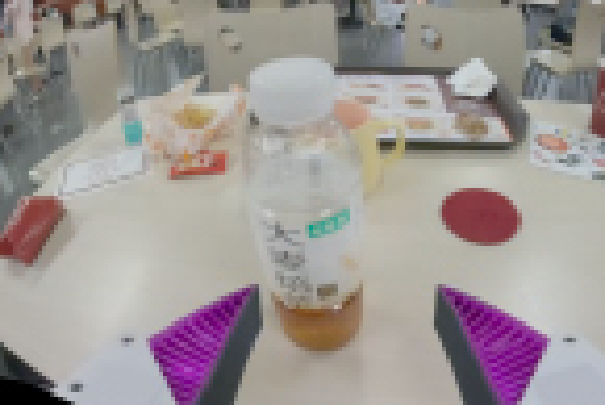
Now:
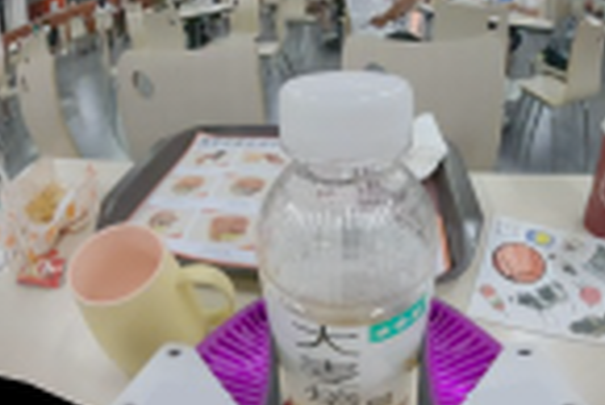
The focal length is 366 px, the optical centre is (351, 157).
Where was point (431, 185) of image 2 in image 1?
[489, 101]
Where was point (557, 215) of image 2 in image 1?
[572, 122]
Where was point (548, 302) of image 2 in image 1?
[574, 162]
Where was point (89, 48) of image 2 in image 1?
hidden
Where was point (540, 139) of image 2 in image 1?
hidden
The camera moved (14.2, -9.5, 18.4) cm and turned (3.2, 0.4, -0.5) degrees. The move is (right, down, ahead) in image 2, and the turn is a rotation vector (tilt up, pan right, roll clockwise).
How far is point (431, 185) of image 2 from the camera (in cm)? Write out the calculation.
In image 1: (489, 101)
Lens distortion: too large to triangulate
Estimated depth ~ 43.9 cm
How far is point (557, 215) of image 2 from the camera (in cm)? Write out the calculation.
In image 1: (572, 122)
Lens distortion: too large to triangulate
Estimated depth ~ 38.7 cm
